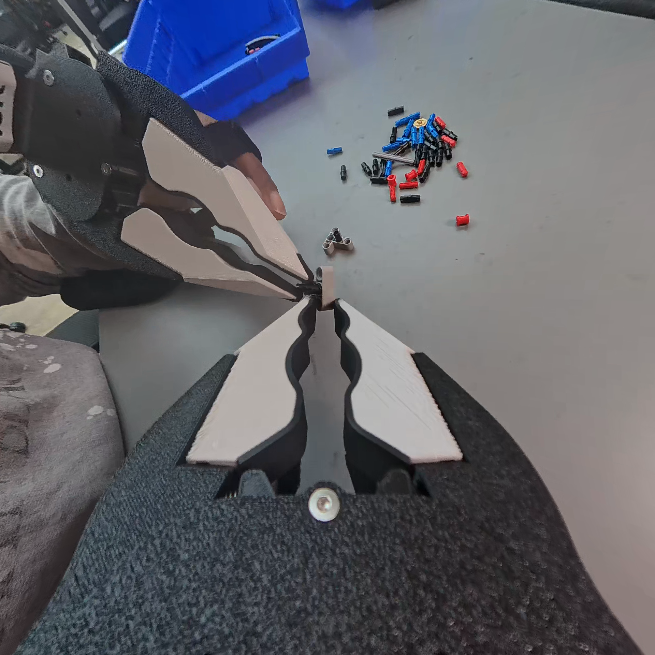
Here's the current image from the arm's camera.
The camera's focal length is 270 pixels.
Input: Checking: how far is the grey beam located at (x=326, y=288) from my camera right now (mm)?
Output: ~140 mm
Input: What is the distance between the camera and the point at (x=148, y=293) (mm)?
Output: ~283 mm
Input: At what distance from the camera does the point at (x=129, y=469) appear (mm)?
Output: ~61 mm
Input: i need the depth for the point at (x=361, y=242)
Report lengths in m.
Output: ~0.23 m
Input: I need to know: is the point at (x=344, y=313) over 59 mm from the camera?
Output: yep
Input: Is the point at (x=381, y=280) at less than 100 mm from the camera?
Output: nope
